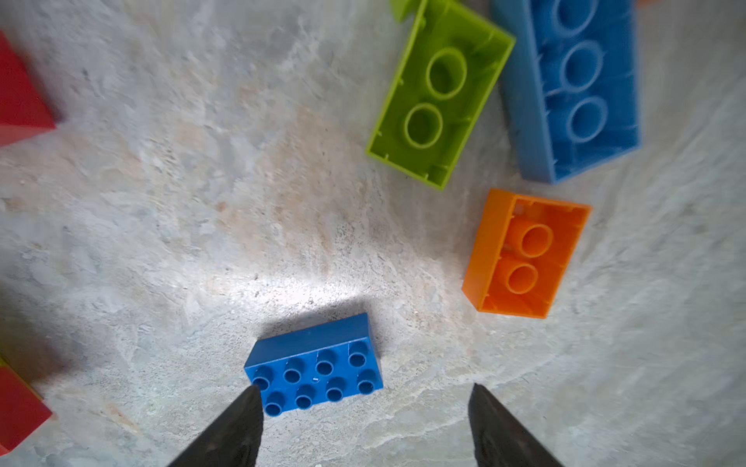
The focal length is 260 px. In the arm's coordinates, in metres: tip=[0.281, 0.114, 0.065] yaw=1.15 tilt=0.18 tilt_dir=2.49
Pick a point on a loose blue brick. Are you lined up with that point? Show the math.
Loose blue brick: at (319, 370)
Spot straight below the gripper: (361, 342)
Offset right in the image: about -0.021 m
Offset up in the image: about -0.013 m
Image right, in the arm's axes = (cos(yaw), sin(yaw)) = (cos(1.15), sin(1.15)) = (0.408, 0.913)
Image up, in the arm's axes = (-sin(yaw), cos(yaw)) = (-0.913, 0.408)
Move = offset right * image right + offset up * image up = -0.021 * (0.408, 0.913) + (-0.013) * (-0.913, 0.408) = (0.003, -0.024) m
New position = tip + move = (0.281, 0.114) + (0.003, -0.024) = (0.284, 0.090) m
Length of the move = sqrt(0.003^2 + (-0.024)^2) = 0.024 m
Lined up (within 0.02 m)? 0.024 >= 0.02, so no
